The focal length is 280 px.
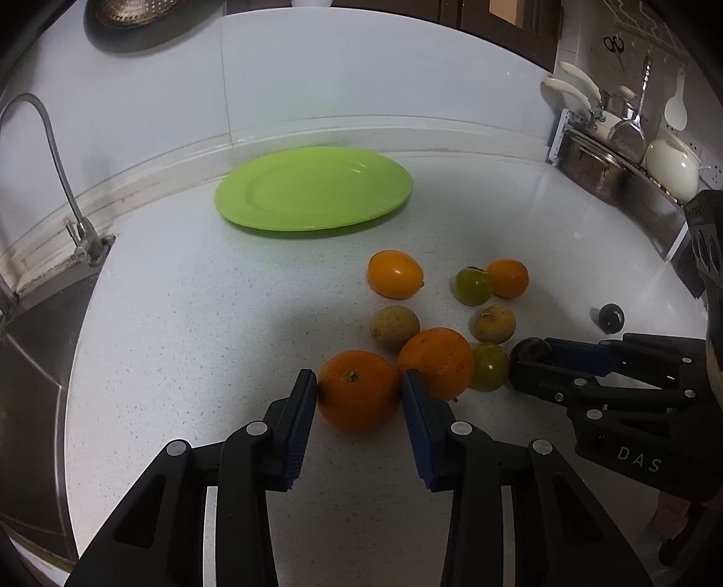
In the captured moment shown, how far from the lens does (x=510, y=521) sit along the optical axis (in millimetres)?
94

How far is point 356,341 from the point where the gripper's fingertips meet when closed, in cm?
3.9

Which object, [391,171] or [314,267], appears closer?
[314,267]

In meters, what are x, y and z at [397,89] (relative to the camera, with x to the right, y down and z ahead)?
(0.062, -0.337, 0.331)

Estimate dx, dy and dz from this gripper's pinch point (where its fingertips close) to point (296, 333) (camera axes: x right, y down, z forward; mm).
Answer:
(-38, -18, 38)

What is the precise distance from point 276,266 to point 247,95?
0.270m

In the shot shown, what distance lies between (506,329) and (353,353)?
98 millimetres

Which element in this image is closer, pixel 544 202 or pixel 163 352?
pixel 163 352

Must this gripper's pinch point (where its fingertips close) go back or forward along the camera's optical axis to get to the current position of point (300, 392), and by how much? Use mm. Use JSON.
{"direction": "back", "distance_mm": 33}

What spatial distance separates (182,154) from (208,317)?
0.284 metres

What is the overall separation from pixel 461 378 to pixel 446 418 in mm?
46

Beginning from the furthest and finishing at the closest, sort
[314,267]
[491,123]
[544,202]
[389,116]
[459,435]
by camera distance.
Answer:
[491,123]
[389,116]
[544,202]
[314,267]
[459,435]

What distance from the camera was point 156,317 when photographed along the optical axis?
0.560ft

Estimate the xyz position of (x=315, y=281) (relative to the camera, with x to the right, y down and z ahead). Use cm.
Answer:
(-3.1, -1.8, 19.9)

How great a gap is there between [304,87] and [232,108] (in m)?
0.102

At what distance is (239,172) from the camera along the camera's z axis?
0.960 ft

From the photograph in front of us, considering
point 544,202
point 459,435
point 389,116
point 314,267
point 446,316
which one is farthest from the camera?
point 389,116

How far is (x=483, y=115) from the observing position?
1.331ft

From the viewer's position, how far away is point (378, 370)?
0.118m

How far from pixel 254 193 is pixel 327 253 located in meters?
0.135

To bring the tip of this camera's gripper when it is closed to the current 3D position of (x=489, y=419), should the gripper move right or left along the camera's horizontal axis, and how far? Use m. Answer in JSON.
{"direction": "right", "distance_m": 0.074}

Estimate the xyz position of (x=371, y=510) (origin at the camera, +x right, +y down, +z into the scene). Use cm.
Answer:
(0.6, 9.5, 10.4)

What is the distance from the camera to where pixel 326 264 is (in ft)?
0.693

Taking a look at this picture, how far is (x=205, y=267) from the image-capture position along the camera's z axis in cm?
20.6

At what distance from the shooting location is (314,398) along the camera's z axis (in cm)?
10.9

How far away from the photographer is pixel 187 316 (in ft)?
0.566
